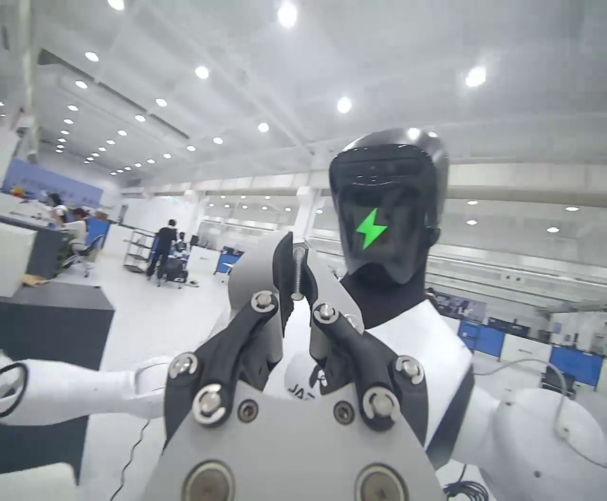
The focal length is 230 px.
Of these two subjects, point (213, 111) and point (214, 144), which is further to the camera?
point (214, 144)

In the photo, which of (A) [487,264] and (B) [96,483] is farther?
(A) [487,264]

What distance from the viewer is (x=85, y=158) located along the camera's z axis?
6.59 metres

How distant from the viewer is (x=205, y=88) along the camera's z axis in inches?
169.23

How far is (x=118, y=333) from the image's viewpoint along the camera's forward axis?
2.56 metres

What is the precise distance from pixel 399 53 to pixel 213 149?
16.393 feet

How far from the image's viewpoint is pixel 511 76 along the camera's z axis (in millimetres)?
2770

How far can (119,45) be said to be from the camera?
11.887 ft

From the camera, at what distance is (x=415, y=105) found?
3.67m

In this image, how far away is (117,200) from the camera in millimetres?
6716

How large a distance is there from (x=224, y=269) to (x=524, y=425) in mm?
7358

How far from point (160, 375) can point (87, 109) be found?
7.90 m

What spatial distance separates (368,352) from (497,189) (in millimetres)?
6028

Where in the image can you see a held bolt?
(297, 272)

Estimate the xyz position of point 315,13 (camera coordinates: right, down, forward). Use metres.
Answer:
(0.252, -3.159, 2.768)

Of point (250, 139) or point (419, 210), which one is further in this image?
point (250, 139)

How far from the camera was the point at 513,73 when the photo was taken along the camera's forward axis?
2730 mm

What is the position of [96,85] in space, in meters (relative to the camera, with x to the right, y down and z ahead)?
(-4.423, -3.730, 4.597)
